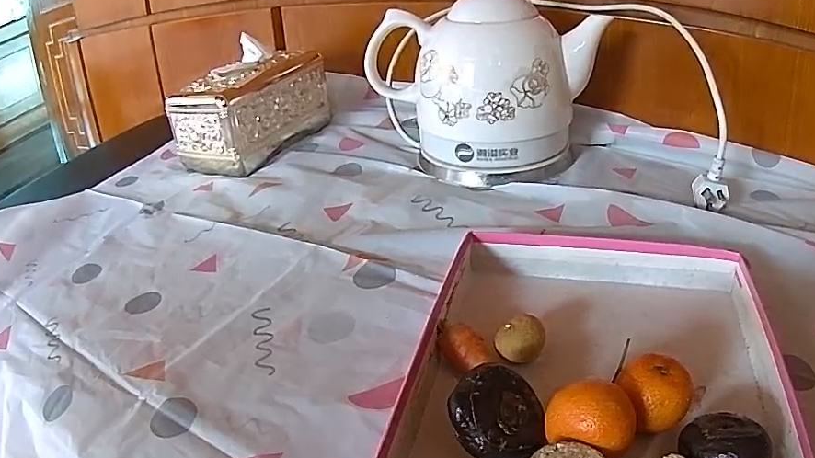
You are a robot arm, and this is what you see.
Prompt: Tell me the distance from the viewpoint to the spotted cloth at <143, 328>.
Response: 0.348m.

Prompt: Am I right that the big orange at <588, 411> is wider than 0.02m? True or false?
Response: True.

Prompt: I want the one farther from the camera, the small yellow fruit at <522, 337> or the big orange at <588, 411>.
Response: The small yellow fruit.

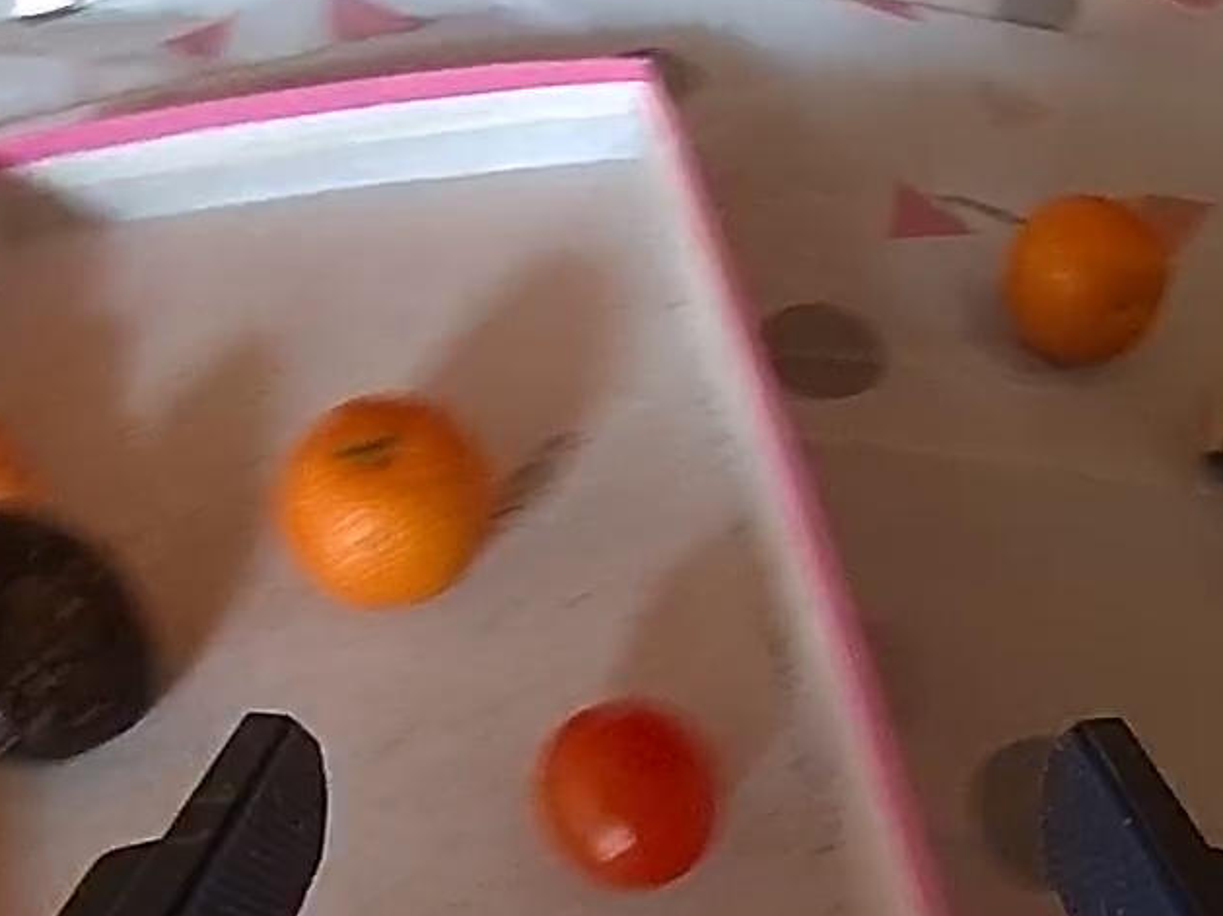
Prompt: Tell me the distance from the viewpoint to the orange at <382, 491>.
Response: 0.200m.

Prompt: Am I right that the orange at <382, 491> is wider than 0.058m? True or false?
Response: False.

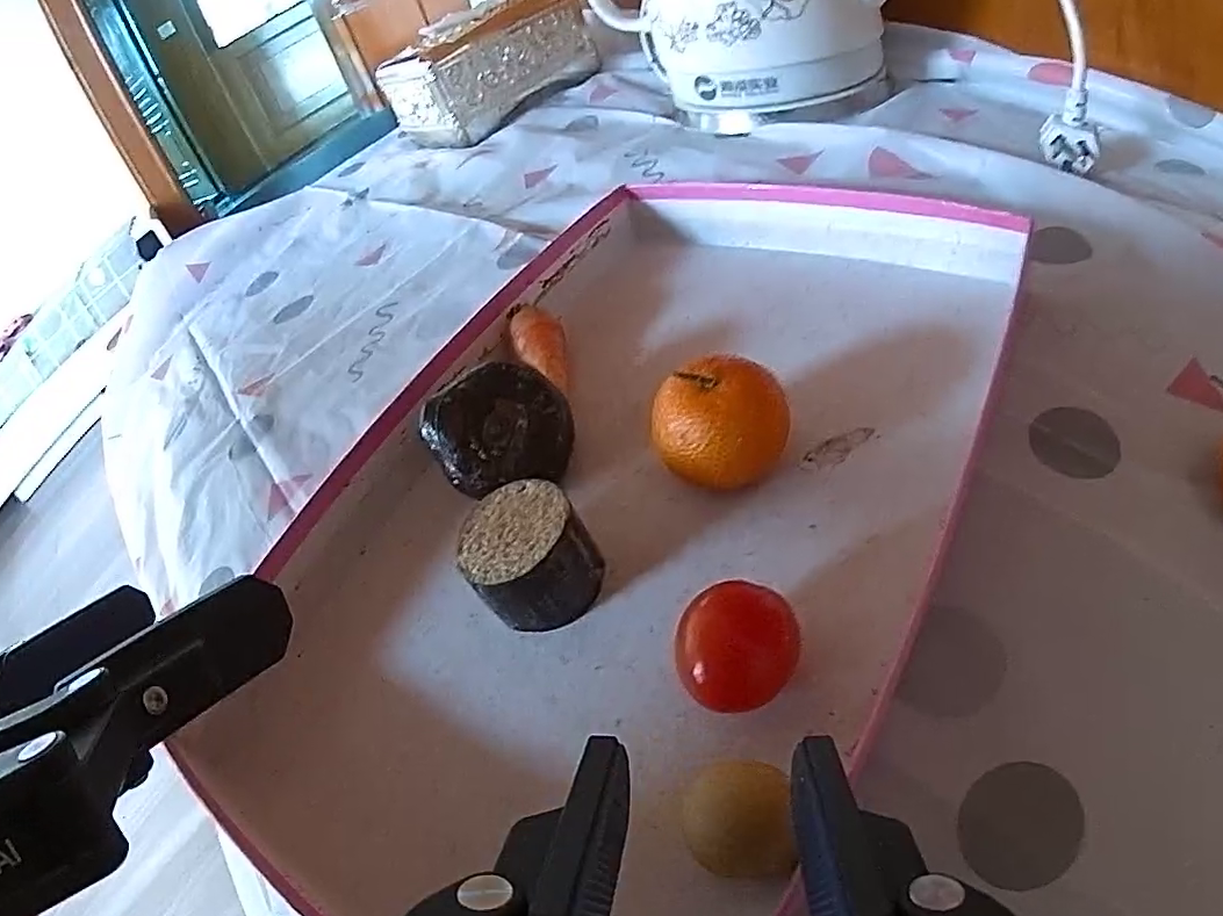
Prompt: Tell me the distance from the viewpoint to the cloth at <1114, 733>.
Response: 0.150m.

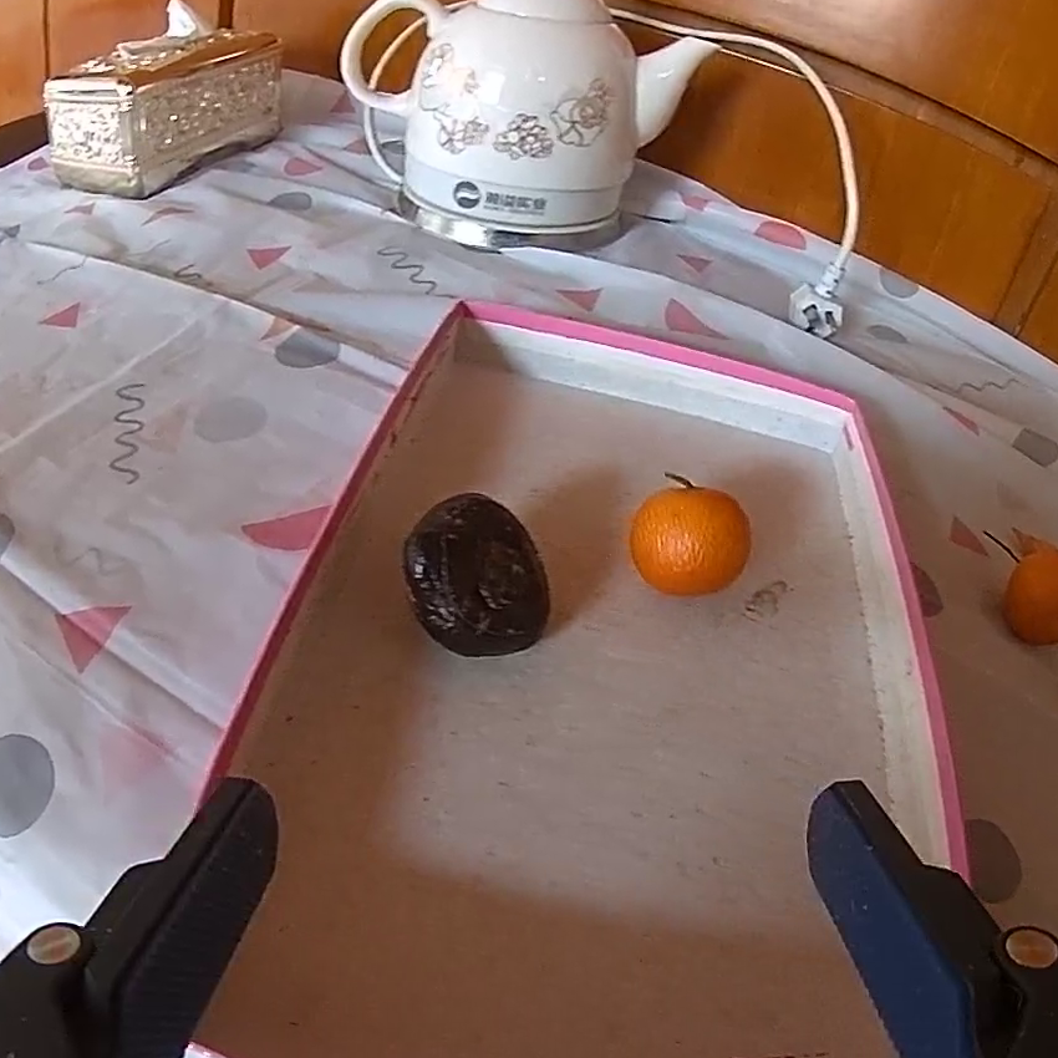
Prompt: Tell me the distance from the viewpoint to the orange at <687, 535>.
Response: 0.231m.

